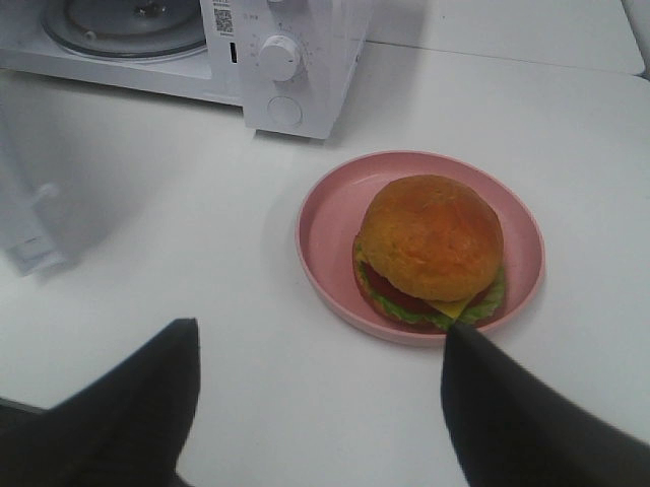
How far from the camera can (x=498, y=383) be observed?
0.340 ft

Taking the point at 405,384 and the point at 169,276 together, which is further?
the point at 169,276

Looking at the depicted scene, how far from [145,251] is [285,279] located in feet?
0.413

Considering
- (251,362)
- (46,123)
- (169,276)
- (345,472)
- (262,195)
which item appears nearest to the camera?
(345,472)

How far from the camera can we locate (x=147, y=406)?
92 mm

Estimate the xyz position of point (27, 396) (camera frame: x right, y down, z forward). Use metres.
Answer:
(-0.204, 0.118, 0.352)

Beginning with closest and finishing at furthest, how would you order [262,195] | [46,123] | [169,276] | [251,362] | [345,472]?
[345,472]
[251,362]
[169,276]
[262,195]
[46,123]

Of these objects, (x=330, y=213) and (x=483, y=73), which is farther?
(x=483, y=73)

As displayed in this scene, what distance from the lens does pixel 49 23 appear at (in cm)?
57.8

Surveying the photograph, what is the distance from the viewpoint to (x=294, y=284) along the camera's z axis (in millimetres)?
415

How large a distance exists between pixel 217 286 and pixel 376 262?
0.136m

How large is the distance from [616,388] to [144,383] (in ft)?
1.196

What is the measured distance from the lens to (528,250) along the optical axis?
0.416m

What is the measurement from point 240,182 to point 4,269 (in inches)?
8.28

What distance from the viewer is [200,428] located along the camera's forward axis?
338mm

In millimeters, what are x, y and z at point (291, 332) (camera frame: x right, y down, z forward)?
(-26, 81, 386)

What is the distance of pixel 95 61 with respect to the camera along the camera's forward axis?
20.69 inches

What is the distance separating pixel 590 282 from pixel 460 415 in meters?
0.351

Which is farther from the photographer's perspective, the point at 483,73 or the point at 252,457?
the point at 483,73

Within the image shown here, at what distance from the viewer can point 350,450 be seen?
329 millimetres

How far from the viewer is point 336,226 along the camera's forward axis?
0.454 meters

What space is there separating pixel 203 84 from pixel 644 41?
1.903 feet

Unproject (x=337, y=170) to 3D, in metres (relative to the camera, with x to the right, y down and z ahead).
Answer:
(0.011, -0.051, 0.474)
